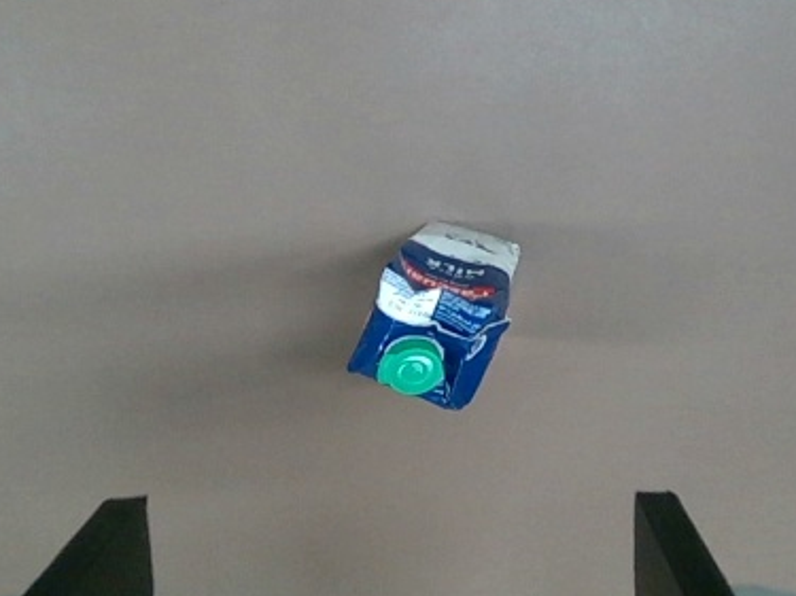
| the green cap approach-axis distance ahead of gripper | 26.5 cm. |
